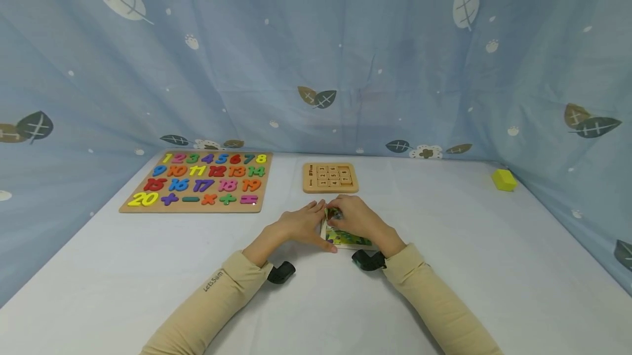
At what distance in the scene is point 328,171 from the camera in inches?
23.38

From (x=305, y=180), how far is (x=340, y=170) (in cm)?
10.0

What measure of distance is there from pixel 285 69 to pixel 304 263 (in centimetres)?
43.5

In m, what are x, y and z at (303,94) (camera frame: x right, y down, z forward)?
(-0.034, -0.213, 0.526)

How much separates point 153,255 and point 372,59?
59.3 cm

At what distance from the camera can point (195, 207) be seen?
496mm

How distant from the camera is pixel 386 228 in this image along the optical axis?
383mm

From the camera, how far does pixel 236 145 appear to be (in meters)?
0.641

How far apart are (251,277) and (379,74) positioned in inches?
19.56

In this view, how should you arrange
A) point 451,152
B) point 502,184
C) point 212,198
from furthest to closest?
point 451,152 > point 502,184 > point 212,198

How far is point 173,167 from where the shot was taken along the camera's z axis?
58.8 cm

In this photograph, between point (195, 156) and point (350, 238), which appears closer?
point (350, 238)

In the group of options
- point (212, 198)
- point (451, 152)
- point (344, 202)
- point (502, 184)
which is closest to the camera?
point (344, 202)

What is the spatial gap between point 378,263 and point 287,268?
149mm

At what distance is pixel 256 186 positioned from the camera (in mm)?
548

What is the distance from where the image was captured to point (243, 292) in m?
0.316

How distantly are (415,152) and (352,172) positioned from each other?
0.697 feet

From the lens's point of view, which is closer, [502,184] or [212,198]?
[212,198]

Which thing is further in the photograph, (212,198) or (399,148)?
(399,148)

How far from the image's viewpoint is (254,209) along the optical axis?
1.642 ft

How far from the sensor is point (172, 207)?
1.625 ft

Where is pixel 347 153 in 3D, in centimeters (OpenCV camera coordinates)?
(8.3, -7.6, 66.2)

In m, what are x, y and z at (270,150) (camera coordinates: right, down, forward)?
(-0.138, -0.084, 0.657)
